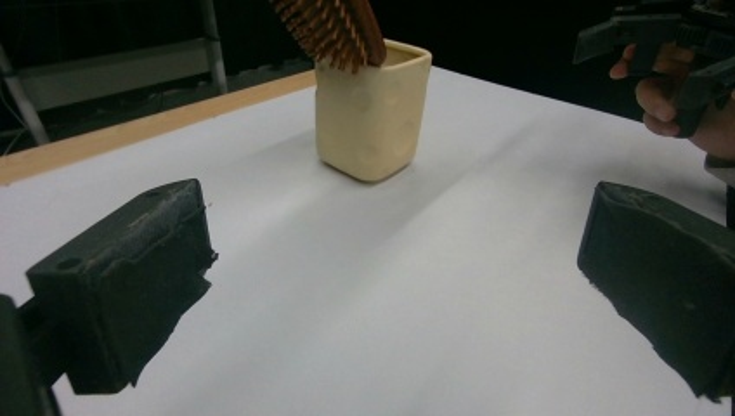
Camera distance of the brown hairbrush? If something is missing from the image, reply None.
261 mm
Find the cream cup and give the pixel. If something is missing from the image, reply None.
(373, 110)
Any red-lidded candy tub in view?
No
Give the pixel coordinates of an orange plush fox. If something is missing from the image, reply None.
None
